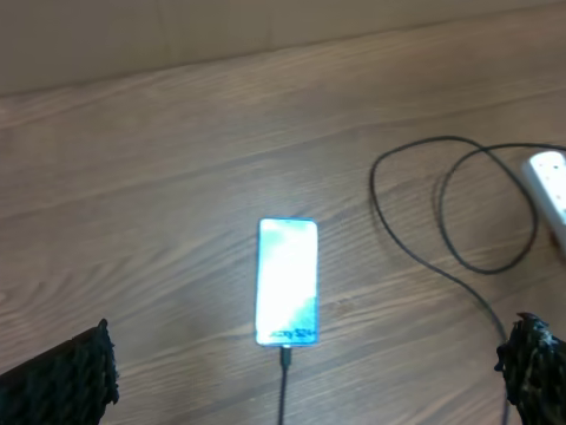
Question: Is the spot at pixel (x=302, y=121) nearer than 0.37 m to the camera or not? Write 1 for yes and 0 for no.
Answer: 0

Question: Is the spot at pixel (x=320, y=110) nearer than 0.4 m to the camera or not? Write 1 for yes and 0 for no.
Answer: 0

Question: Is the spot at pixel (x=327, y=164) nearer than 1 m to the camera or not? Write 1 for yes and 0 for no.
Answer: 1

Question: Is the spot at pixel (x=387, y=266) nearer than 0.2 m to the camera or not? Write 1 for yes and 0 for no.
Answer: 0

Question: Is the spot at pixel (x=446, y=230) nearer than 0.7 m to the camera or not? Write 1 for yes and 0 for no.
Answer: 1

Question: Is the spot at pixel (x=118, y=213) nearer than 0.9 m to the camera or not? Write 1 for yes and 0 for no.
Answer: 1

